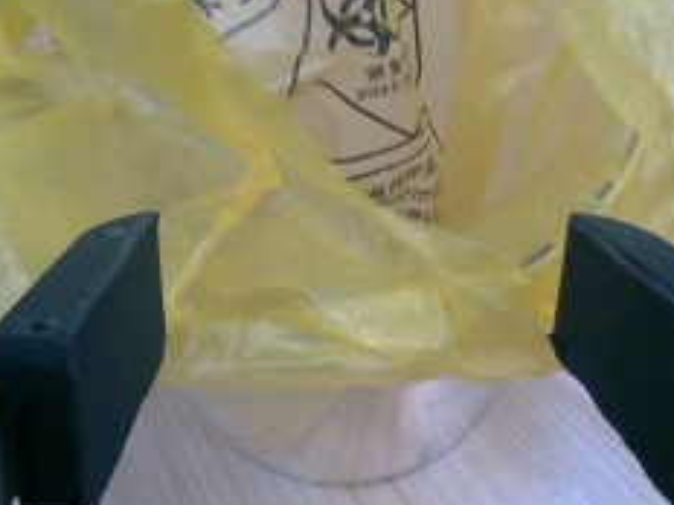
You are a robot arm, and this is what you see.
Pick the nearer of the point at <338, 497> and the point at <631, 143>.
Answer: The point at <631, 143>.
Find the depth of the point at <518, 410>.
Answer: 26 cm.
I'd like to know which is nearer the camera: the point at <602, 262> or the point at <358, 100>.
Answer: The point at <602, 262>.
